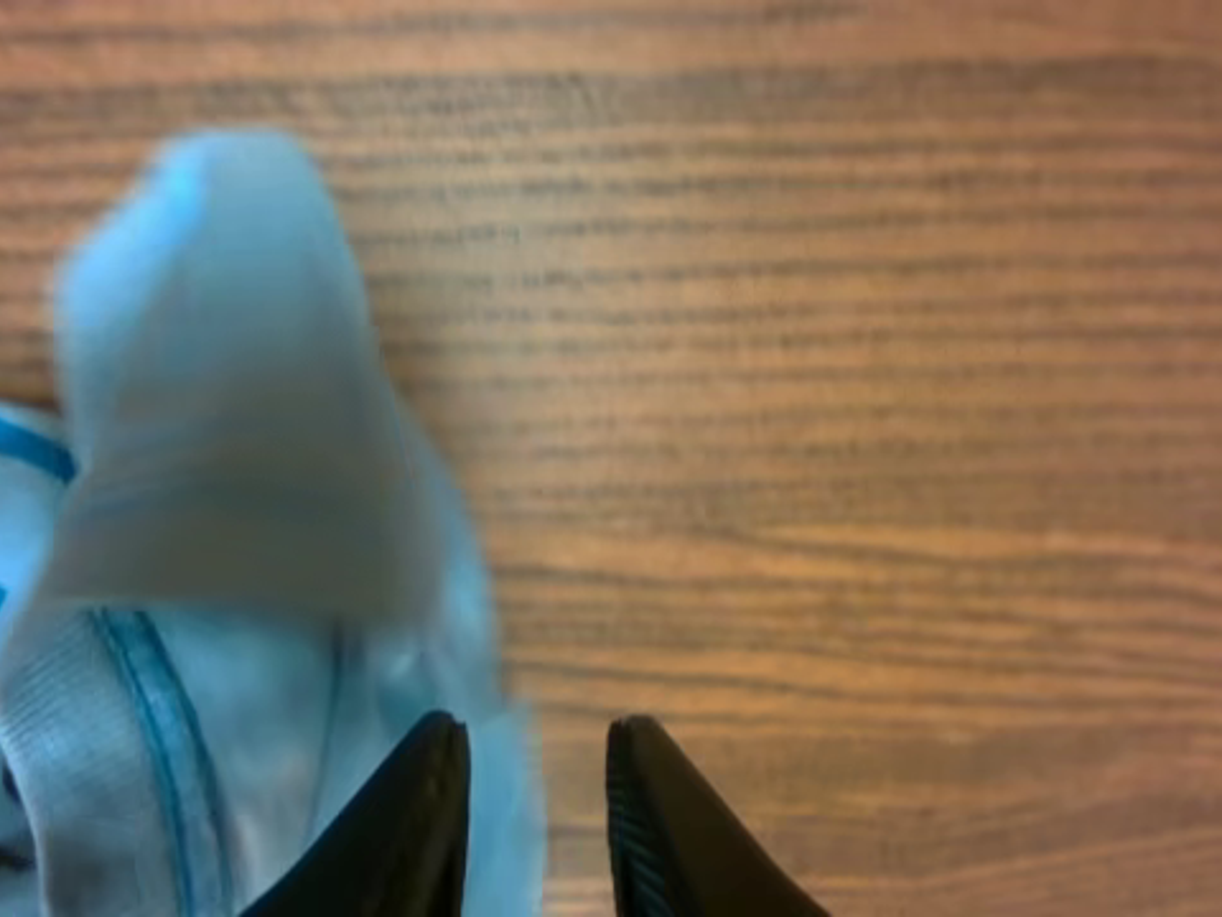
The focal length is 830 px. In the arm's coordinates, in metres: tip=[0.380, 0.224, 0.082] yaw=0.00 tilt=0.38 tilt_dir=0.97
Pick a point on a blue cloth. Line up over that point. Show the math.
Blue cloth: pixel (204, 610)
Spot straight below the gripper: (448, 575)
Offset right in the image: about -0.048 m
Offset up in the image: about -0.004 m
Image right, in the arm's axes = (cos(yaw), sin(yaw)) = (cos(0.00), sin(0.00)) = (1.000, 0.000)
Image up, in the arm's axes = (-sin(yaw), cos(yaw)) = (0.000, 1.000)
Move = offset right * image right + offset up * image up = -0.048 * (1.000, 0.000) + (-0.004) * (0.000, 1.000) = (-0.048, -0.004) m
Target = tip + move = (0.380, 0.224) + (-0.048, -0.004) = (0.332, 0.220) m
Distance to move = sqrt((-0.048)^2 + (-0.004)^2) = 0.048 m
Lined up to begin with (within 0.02 m)? 0.048 >= 0.02, so no
